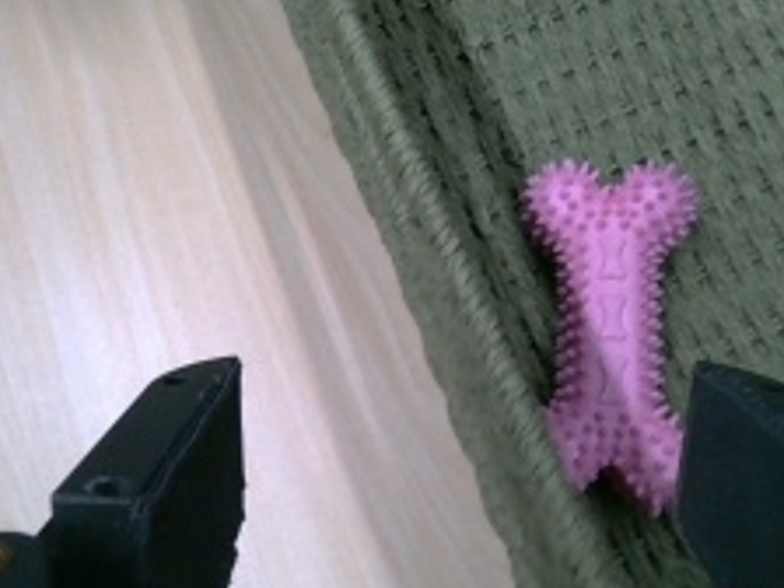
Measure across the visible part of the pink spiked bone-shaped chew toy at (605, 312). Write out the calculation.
Real span ≈ 9.5 cm
Edge pixels: (599, 475), (611, 188)
Span in the image = √((611 − 599)² + (475 − 188)²) = 287 px
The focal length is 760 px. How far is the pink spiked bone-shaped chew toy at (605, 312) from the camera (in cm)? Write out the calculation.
Distance from the camera = focal length × real span / span in the image = 760 × 9.5 / 287 = 25.2 cm
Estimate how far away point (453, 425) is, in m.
0.269
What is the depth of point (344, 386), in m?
0.279
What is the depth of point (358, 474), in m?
0.270
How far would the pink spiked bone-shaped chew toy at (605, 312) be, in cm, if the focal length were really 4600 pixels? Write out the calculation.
Distance from the camera = focal length × real span / span in the image = 4600 × 9.5 / 287 = 152.3 cm
